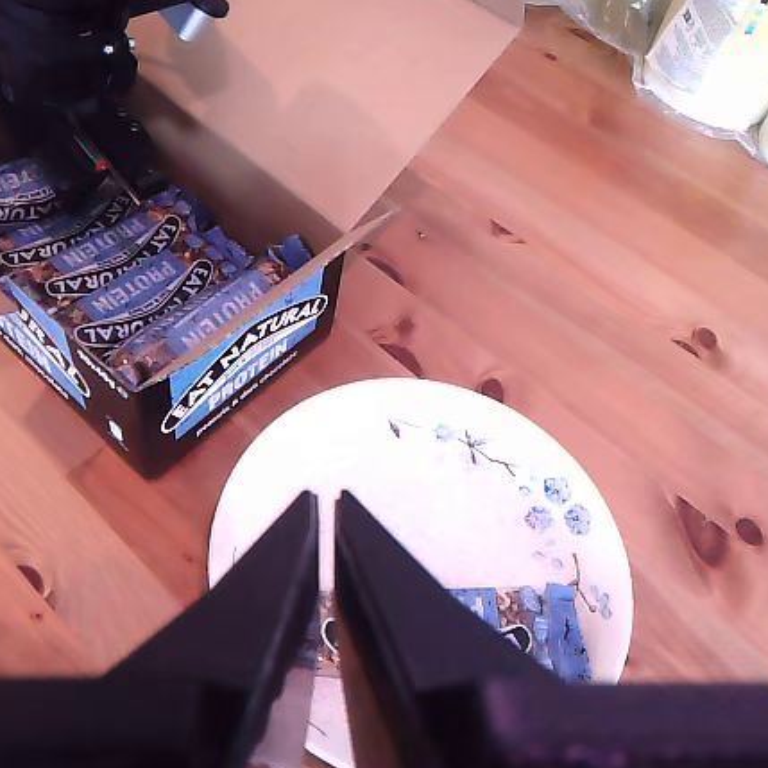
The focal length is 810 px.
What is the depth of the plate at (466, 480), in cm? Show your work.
Real span ≈ 19.0 cm
Edge pixels: (233, 470), (625, 555)
Apparent span = √((625 − 233)² + (555 − 470)²) = 401 px
Distance = focal length × real span ÷ apparent span = 810 × 19.0 ÷ 401 = 38.4 cm
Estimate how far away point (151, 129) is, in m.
0.51
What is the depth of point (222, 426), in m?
0.45
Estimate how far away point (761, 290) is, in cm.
54.0
